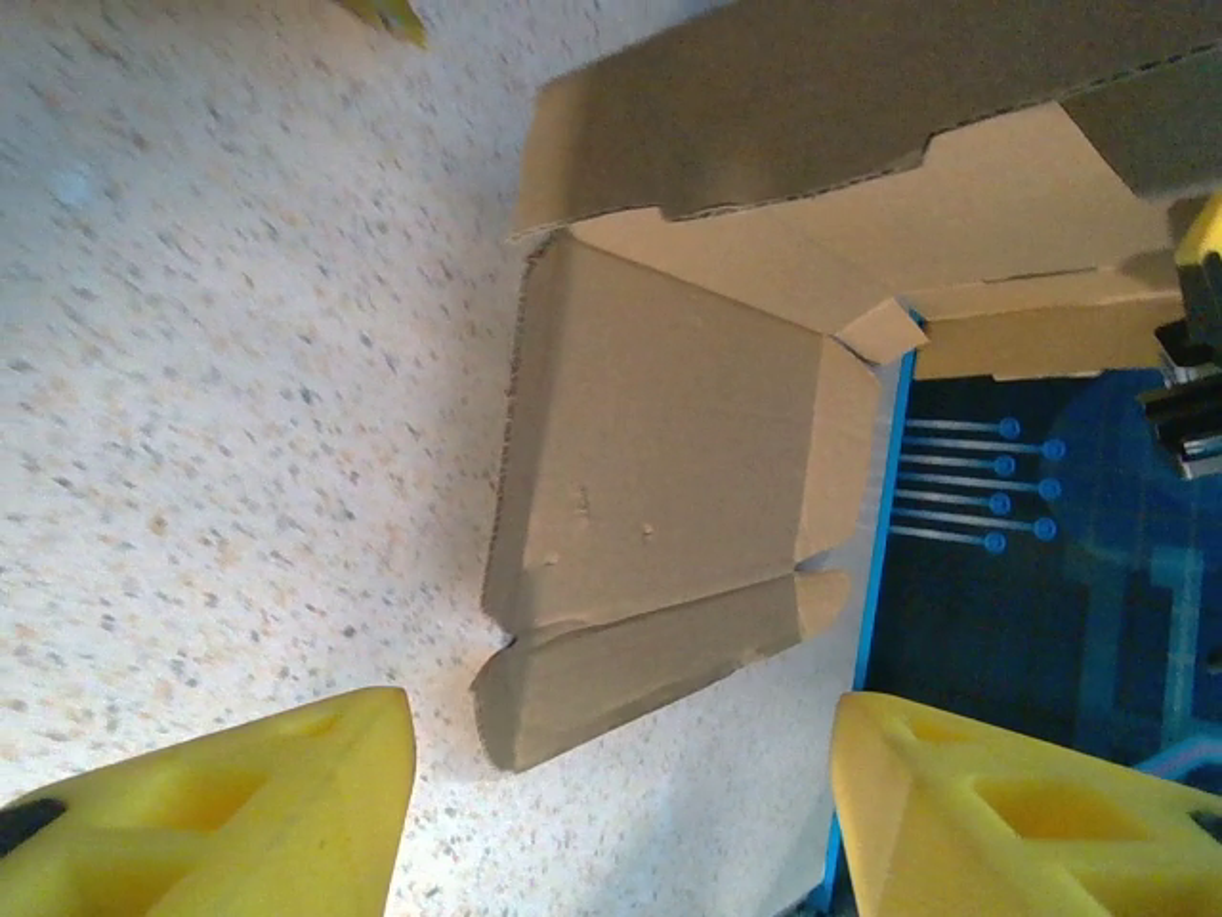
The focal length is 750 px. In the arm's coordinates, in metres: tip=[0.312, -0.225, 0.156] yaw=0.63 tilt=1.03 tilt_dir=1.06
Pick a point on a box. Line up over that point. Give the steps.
Box: at (783, 176)
Spot straight below the gripper: (113, 563)
Error right in the picture ≈ 0.114 m
Error up in the picture ≈ 0.095 m
Picture right, in the arm's axes = (cos(yaw), sin(yaw)) = (cos(0.63), sin(0.63)) = (0.808, 0.589)
Picture up, in the arm's axes = (-sin(yaw), cos(yaw)) = (-0.589, 0.808)
Move = error right × picture right + error up × picture up = 0.114 × (0.808, 0.589) + 0.095 × (-0.589, 0.808) = (0.036, 0.144) m
Target = tip + move = (0.312, -0.225) + (0.036, 0.144) = (0.348, -0.081) m
Distance to move = √(0.036² + 0.144²) = 0.148 m
Lined up before moving (within 0.02 m)? 0.148 ≥ 0.02, so no
